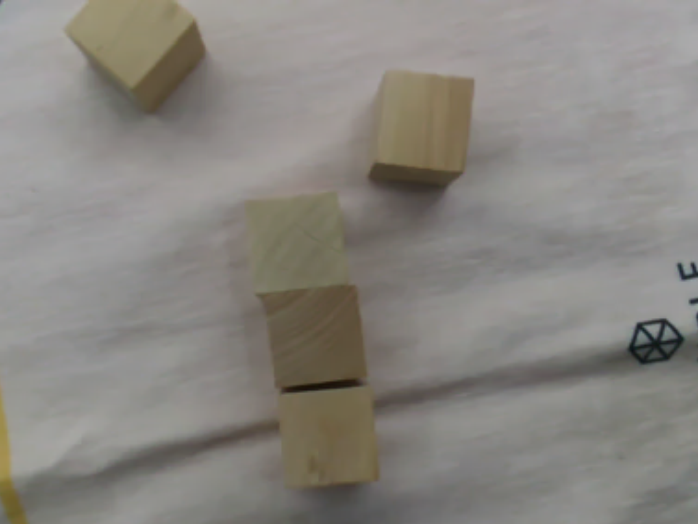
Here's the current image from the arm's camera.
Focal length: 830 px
Give your best guess for how wide the wooden cube at x=326, y=417 is. A rough figure will do. Spell it out.
Three centimetres

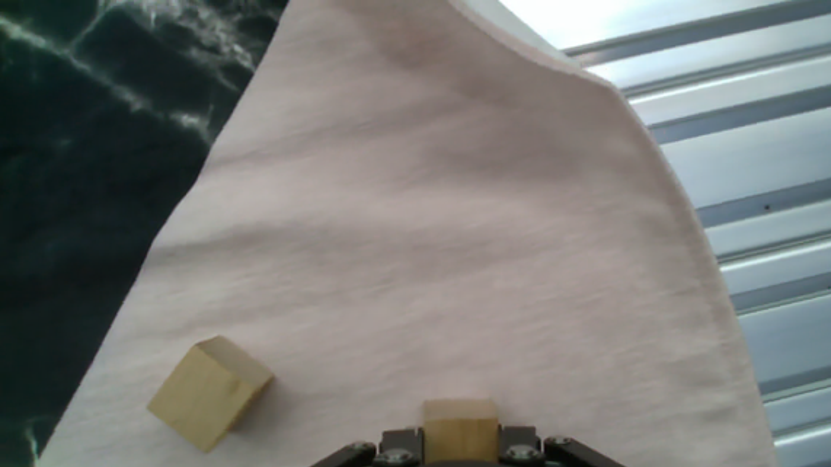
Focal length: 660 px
Give your best guess for how wide the block at x=219, y=378 is. A rough figure will do. Spell it out.
Four centimetres

